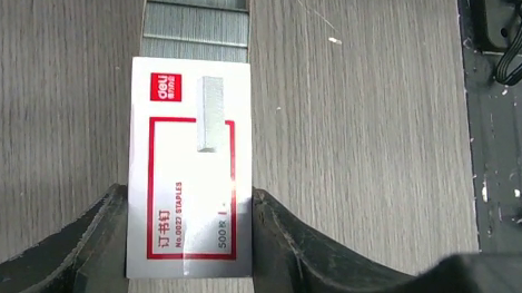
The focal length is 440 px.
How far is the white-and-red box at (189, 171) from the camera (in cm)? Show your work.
Real size ≈ 6.6 cm
Opposite edges: (189, 60), (189, 276)
Size in pixels = 276 - 60 = 216 px
Depth = focal length * real size / size in pixels = 440 * 6.6 / 216 = 13.4 cm
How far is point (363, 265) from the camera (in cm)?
8.0
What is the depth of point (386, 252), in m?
0.241
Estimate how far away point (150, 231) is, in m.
0.127
